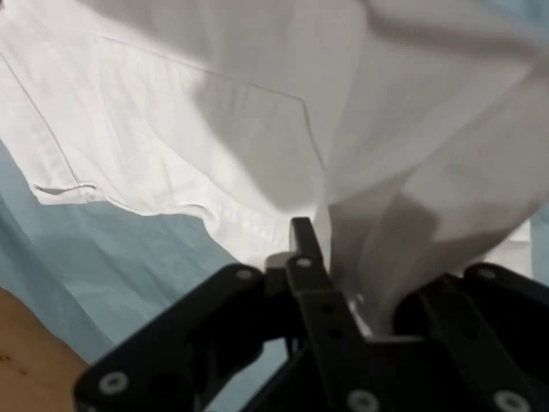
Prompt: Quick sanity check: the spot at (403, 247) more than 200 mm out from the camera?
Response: No

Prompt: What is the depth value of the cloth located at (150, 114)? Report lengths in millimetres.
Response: It's roughly 295 mm from the lens.

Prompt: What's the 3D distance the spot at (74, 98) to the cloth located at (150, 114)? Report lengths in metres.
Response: I'd say 0.059 m.

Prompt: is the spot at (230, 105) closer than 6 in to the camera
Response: No

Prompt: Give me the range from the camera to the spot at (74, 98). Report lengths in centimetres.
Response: Roughly 30.0 cm from the viewpoint.

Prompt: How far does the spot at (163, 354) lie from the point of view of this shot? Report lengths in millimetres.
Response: It's roughly 88 mm from the lens.

